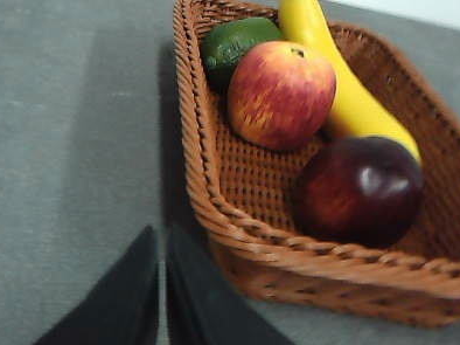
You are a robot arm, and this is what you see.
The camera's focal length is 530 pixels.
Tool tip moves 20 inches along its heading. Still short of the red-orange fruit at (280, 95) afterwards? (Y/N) N
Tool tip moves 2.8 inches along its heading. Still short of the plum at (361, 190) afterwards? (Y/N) Y
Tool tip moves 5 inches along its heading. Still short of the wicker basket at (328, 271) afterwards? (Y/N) N
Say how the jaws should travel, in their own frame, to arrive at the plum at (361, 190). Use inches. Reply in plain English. In the end effector's own frame, reaching the plum at (361, 190) takes a move of 3.9 inches to the right, 2.3 inches down and 5.2 inches forward.
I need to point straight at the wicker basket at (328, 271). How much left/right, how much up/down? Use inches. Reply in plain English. Translate 2.6 inches to the right and 2.6 inches down.
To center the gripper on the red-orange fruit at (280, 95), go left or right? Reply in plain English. I'd say right.
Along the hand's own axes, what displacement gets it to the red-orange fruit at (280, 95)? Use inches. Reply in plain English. The hand-frame displacement from the fingertips to the red-orange fruit at (280, 95) is 2.9 inches to the right, 1.4 inches down and 8.3 inches forward.
